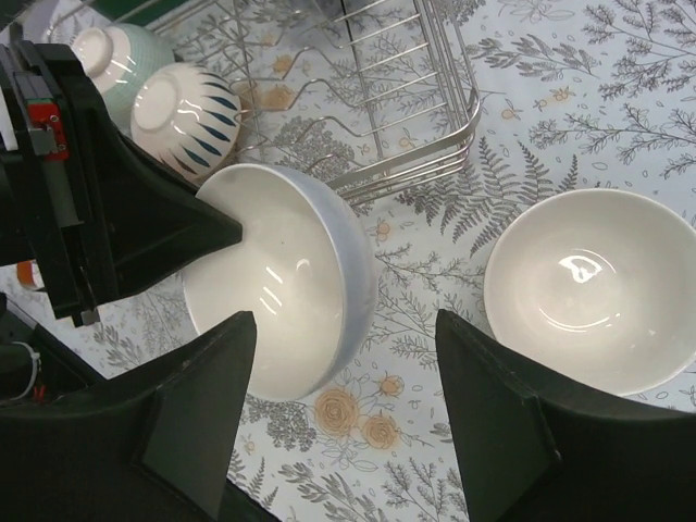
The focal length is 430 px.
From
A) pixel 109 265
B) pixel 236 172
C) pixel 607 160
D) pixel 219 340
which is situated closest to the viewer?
pixel 219 340

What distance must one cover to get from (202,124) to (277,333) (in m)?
0.226

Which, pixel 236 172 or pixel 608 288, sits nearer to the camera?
pixel 236 172

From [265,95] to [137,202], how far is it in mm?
290

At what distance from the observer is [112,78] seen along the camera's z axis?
42.0 centimetres

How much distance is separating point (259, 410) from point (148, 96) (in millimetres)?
305

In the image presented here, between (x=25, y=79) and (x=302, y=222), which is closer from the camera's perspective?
(x=25, y=79)

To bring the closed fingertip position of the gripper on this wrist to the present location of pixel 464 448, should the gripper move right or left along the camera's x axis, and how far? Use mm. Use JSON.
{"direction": "right", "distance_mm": 32}

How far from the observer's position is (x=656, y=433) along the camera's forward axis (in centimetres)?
4.4

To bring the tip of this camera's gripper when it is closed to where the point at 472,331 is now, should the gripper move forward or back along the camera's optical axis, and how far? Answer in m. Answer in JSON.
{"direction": "back", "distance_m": 0.031}

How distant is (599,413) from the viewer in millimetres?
63

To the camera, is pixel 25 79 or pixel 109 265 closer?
pixel 25 79

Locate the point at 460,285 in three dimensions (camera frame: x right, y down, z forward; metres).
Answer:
(0.091, 0.016, 0.345)

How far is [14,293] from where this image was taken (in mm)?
533

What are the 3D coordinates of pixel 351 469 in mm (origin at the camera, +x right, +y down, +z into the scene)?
(3, 170, 355)

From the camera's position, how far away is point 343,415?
36.4cm

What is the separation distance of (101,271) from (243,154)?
0.279 m

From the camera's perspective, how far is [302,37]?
0.435 m

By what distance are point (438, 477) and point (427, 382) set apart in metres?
0.073

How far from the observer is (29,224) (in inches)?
5.96

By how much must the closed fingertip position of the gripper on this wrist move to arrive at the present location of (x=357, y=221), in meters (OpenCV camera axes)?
(0.005, -0.040, 0.047)

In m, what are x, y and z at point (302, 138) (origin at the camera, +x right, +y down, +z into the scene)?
(-0.045, -0.124, 0.417)

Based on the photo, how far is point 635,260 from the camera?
264mm

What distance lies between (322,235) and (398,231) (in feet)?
0.500

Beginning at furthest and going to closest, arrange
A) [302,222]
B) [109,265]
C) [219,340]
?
[302,222] → [109,265] → [219,340]

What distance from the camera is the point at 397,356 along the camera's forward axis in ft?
1.164

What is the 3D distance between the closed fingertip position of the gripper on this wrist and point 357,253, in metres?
0.043
